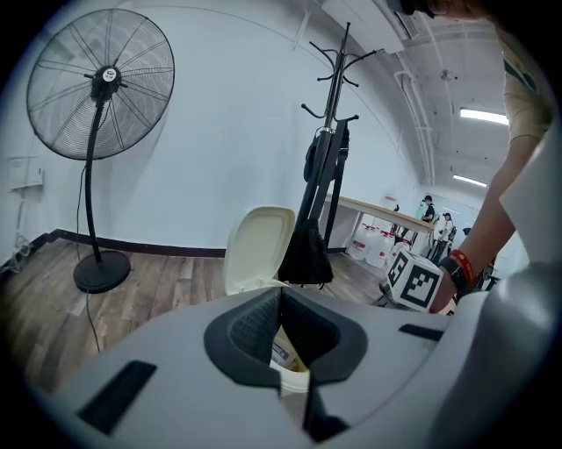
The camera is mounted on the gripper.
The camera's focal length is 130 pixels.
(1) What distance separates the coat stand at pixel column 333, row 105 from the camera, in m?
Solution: Roughly 0.487 metres.
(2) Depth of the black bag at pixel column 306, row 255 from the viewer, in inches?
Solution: Roughly 19.4 inches.
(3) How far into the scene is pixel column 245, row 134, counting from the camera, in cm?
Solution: Roughly 87.0 centimetres.
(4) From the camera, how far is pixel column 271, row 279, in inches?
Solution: Roughly 15.3 inches.
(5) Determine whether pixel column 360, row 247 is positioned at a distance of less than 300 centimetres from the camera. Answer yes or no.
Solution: Yes.
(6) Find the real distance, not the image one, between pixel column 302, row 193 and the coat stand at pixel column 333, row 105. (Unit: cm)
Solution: Roughly 83.3 centimetres.
